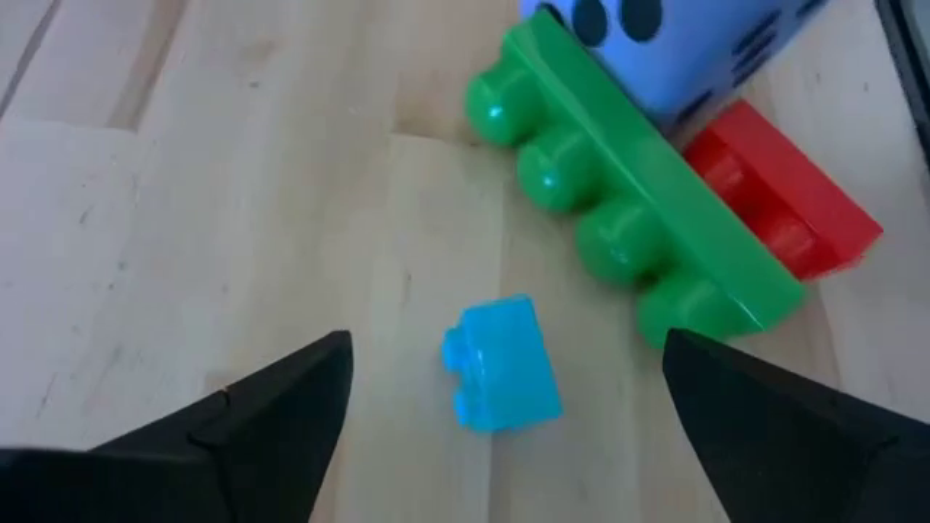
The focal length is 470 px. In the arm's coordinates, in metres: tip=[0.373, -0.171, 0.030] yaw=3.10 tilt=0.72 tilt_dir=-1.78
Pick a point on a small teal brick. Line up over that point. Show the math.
Small teal brick: at (504, 398)
Spot straight below the gripper: (502, 356)
Gap right in the picture ≈ 0.000 m
Gap up in the picture ≈ -0.010 m
Picture right, in the arm's axes = (cos(yaw), sin(yaw)) = (cos(3.10), sin(3.10)) = (-0.999, 0.042)
Picture up, in the arm's axes = (-sin(yaw), cos(yaw)) = (-0.042, -0.999)
Move = gap right × picture right + gap up × picture up = 0.000 × (-0.999, 0.042) + (-0.010) × (-0.042, -0.999) = (0.000, 0.010) m
Goal = tip + move = (0.373, -0.171) + (0.000, 0.010) = (0.373, -0.161) m
Distance to move = √(0.000² + 0.010²) = 0.010 m
Lined up before moving (within 0.02 m)? 0.010 < 0.02, so yes
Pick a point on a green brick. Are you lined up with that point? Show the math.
Green brick: at (663, 240)
Spot straight below the gripper: (502, 356)
Gap right in the picture ≈ 0.053 m
Gap up in the picture ≈ 0.038 m
Picture right, in the arm's axes = (cos(yaw), sin(yaw)) = (cos(3.10), sin(3.10)) = (-0.999, 0.042)
Picture up, in the arm's axes = (-sin(yaw), cos(yaw)) = (-0.042, -0.999)
Move = gap right × picture right + gap up × picture up = 0.053 × (-0.999, 0.042) + 0.038 × (-0.042, -0.999) = (-0.055, -0.036) m
Goal = tip + move = (0.373, -0.171) + (-0.055, -0.036) = (0.318, -0.207) m
Distance to move = √((-0.055)² + (-0.036)²) = 0.066 m
Lined up (within 0.02 m)? 0.066 ≥ 0.02, so no
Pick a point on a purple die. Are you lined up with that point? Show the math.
Purple die: at (679, 48)
Spot straight below the gripper: (502, 356)
Gap right in the picture ≈ 0.050 m
Gap up in the picture ≈ 0.086 m
Picture right, in the arm's axes = (cos(yaw), sin(yaw)) = (cos(3.10), sin(3.10)) = (-0.999, 0.042)
Picture up, in the arm's axes = (-sin(yaw), cos(yaw)) = (-0.042, -0.999)
Move = gap right × picture right + gap up × picture up = 0.050 × (-0.999, 0.042) + 0.086 × (-0.042, -0.999) = (-0.054, -0.084) m
Goal = tip + move = (0.373, -0.171) + (-0.054, -0.084) = (0.319, -0.255) m
Distance to move = √((-0.054)² + (-0.084)²) = 0.100 m
Lined up (within 0.02 m)? 0.100 ≥ 0.02, so no
